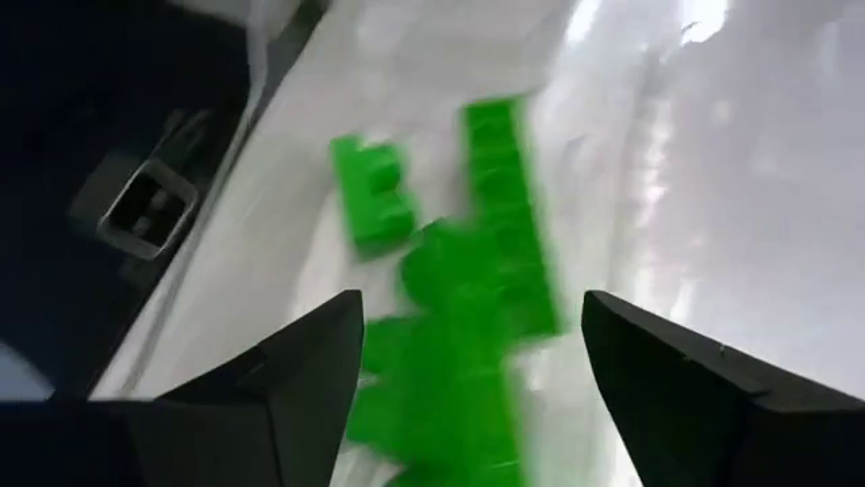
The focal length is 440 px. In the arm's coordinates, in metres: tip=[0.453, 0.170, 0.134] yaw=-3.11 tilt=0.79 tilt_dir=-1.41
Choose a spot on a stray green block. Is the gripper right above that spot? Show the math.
Stray green block: at (376, 203)
Spot straight below the gripper: (481, 363)
Offset right in the image ≈ -0.052 m
Offset up in the image ≈ 0.086 m
Image right, in the arm's axes = (cos(yaw), sin(yaw)) = (cos(-3.11), sin(-3.11)) = (-1.000, -0.032)
Image up, in the arm's axes = (-sin(yaw), cos(yaw)) = (0.032, -1.000)
Move = offset right · image right + offset up · image up = -0.052 · (-1.000, -0.032) + 0.086 · (0.032, -1.000) = (0.055, -0.084) m
Goal = tip + move = (0.453, 0.170) + (0.055, -0.084) = (0.508, 0.086) m
Distance to move = √(0.055² + (-0.084)²) = 0.100 m
Lined up (within 0.02 m)? 0.100 ≥ 0.02, so no
